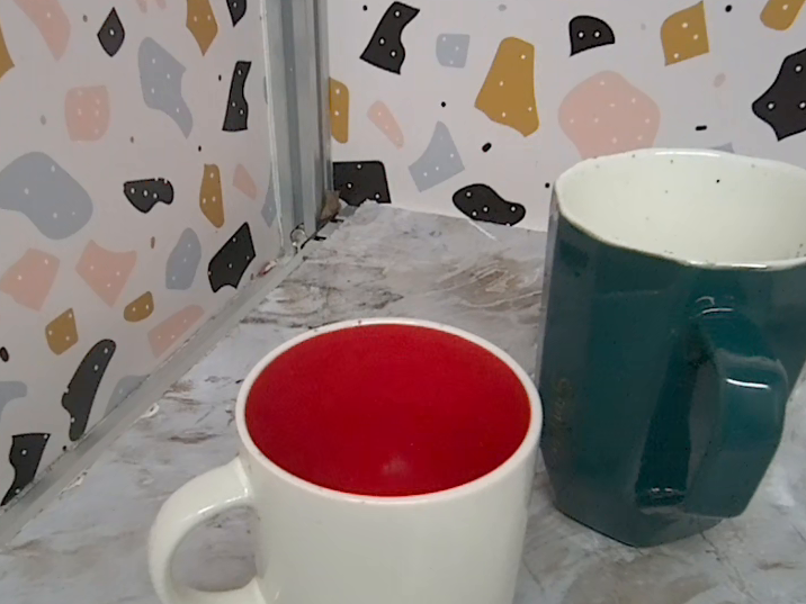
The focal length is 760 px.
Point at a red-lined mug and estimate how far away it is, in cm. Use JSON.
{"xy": [386, 418], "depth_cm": 25.3}
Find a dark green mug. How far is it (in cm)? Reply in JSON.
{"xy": [663, 377], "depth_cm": 21.6}
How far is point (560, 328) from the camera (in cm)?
23.6
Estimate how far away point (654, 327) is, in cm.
21.0
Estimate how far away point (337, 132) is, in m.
0.53
